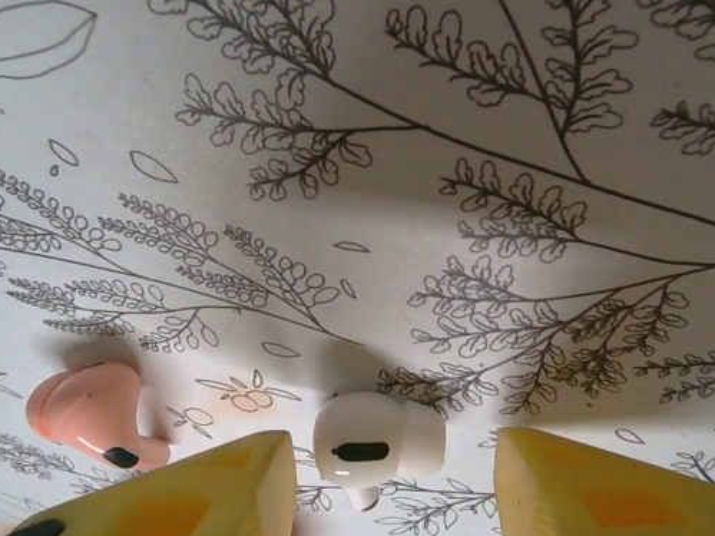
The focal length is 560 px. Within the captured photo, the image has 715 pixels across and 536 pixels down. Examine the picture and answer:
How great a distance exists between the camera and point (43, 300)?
10.2cm

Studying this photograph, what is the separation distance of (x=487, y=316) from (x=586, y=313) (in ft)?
0.046

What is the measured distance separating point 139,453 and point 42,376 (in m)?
0.028

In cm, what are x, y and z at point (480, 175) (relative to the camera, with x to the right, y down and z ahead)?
(1.5, -1.1, 6.8)

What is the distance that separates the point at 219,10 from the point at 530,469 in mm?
69

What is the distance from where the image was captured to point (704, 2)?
51 millimetres

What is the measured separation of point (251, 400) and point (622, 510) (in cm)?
6.6

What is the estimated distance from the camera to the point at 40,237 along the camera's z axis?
9.1 centimetres

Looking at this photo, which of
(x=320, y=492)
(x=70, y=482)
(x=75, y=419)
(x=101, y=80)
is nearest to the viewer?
(x=101, y=80)

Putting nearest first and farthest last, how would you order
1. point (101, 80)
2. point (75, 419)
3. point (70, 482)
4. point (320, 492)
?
point (101, 80) → point (75, 419) → point (320, 492) → point (70, 482)

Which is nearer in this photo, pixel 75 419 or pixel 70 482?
pixel 75 419

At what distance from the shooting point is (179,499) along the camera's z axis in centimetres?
7.4

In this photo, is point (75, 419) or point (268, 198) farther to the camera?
point (75, 419)

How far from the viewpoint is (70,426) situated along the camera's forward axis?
100mm

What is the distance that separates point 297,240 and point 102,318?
0.144 ft

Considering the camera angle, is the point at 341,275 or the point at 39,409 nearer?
the point at 341,275

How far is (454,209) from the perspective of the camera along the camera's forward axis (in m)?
0.072

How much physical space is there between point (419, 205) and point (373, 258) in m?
0.011

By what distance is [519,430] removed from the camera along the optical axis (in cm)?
8.7

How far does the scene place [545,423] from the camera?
95 millimetres

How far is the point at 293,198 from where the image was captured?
0.251 feet

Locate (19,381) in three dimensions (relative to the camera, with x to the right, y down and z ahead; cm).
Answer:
(-7.0, 2.4, 12.1)

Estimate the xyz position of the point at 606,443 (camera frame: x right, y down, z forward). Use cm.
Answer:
(4.3, 3.1, 9.6)
